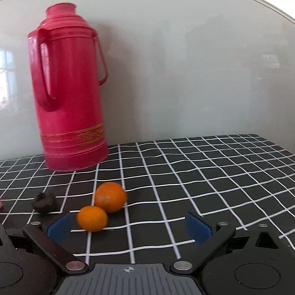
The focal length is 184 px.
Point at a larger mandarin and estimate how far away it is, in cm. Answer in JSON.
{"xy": [110, 196], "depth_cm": 21.7}
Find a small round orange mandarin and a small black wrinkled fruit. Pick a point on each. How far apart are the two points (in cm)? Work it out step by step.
Small round orange mandarin: at (92, 218), depth ~ 18.9 cm
Small black wrinkled fruit: at (45, 202), depth ~ 22.9 cm
Gap in the image plane ~ 7.6 cm
Depth gap = 22.9 - 18.9 = 4.0 cm
Total distance = sqrt(gap in the image plane**2 + depth gap**2) = sqrt(7.6**2 + 4.0**2) = 8.6 cm
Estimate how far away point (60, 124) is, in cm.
31.3
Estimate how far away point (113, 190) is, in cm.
22.3
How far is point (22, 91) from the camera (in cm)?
40.0
